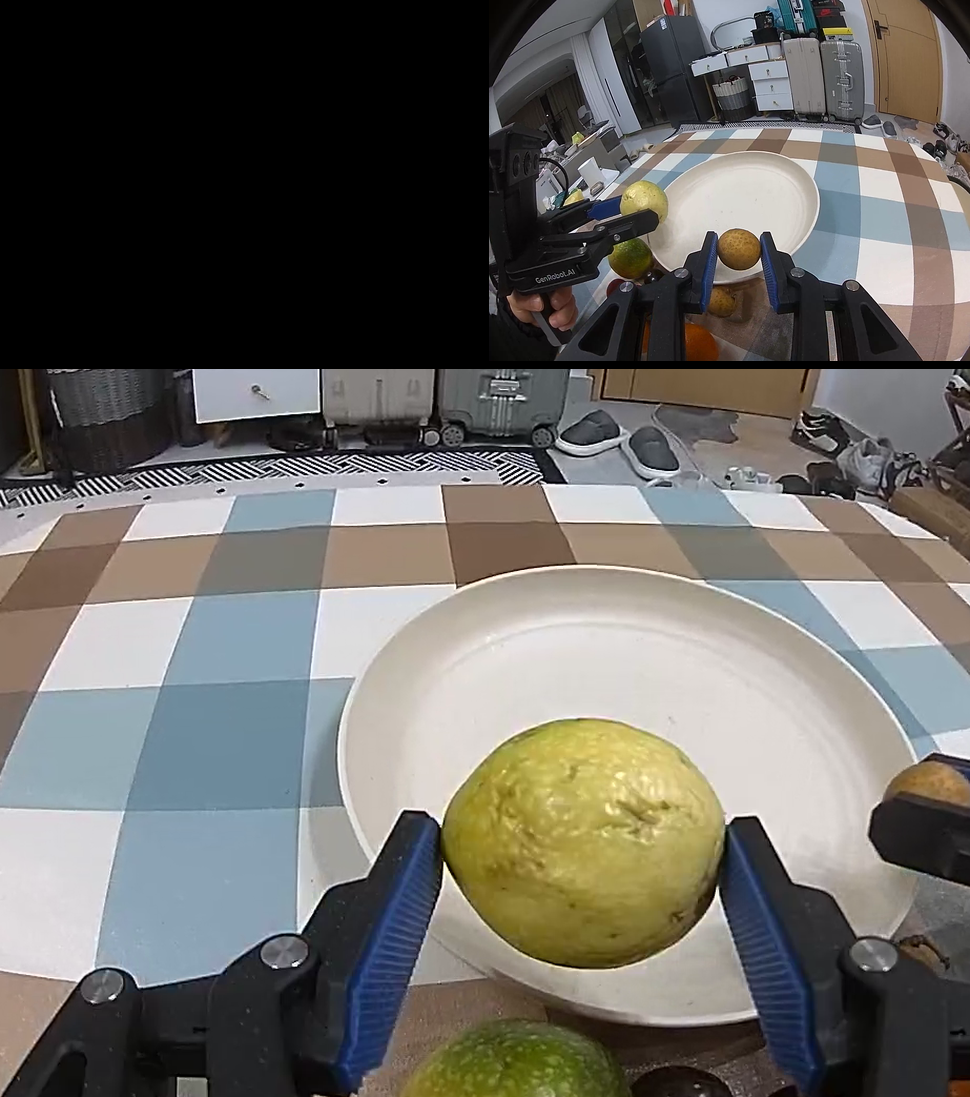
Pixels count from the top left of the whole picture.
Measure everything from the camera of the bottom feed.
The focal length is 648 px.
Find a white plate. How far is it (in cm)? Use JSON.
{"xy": [596, 653], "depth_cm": 27.6}
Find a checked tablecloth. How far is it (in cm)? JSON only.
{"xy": [71, 736], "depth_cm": 19.7}
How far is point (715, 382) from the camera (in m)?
2.33
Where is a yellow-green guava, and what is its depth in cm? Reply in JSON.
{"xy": [582, 842], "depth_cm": 9.7}
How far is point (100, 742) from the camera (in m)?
0.20
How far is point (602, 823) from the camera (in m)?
0.10
